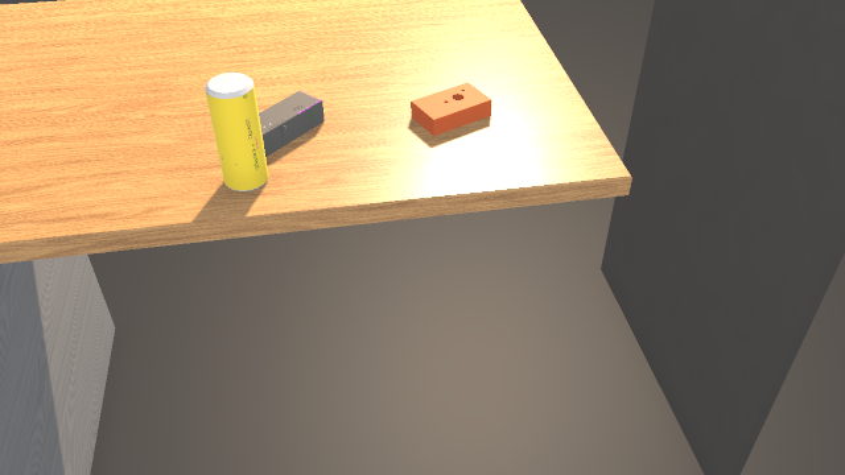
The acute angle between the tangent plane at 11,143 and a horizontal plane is 0°.
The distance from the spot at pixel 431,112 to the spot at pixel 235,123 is 268 mm.
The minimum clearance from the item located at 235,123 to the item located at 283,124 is 14 mm.
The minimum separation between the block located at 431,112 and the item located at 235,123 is 217 mm.
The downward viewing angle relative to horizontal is 41°.
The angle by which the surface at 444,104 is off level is 0°.
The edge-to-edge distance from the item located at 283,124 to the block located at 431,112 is 116 mm.
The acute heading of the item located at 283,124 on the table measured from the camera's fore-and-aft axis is 38°.
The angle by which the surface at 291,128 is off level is 89°.
